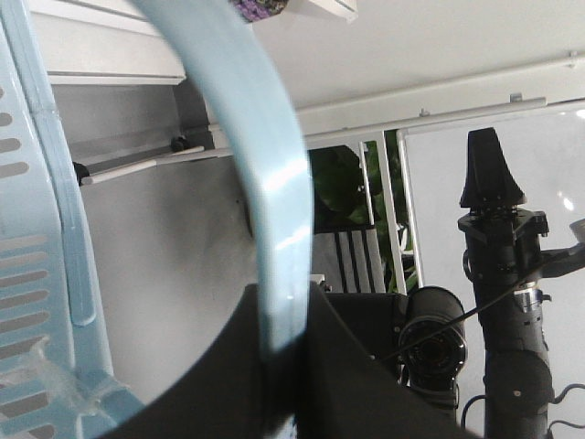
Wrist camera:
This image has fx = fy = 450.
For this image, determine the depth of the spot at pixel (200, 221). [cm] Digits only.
176.8
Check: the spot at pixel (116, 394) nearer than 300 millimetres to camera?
yes
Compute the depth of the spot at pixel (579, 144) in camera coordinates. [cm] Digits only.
101.4
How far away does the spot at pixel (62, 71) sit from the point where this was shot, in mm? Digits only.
964
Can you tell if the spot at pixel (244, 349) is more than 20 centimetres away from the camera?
no
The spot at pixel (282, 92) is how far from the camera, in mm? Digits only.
79
